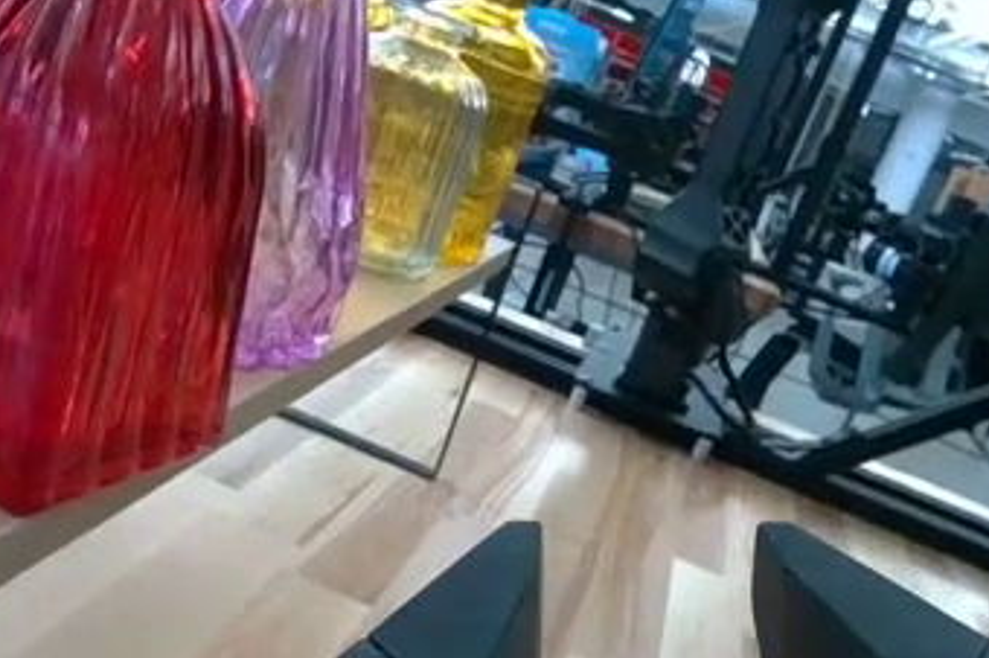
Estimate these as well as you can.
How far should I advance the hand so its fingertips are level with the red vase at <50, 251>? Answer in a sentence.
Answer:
The forward distance from the fingertips along the approach axis to the red vase at <50, 251> is 2.1 inches.
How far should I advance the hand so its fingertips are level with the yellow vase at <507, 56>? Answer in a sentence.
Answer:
The forward distance from the fingertips along the approach axis to the yellow vase at <507, 56> is 12.6 inches.
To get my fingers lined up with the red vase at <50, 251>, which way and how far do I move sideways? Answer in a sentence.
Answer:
I need to move sideways to line up with the red vase at <50, 251>, and the move is 3.8 inches left.
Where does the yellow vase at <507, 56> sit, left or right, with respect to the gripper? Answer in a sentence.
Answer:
In the photo, the yellow vase at <507, 56> is found to the left of the gripper.
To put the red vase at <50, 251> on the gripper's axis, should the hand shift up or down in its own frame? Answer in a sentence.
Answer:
In the end effector's frame, the vertical direction toward the red vase at <50, 251> is up.
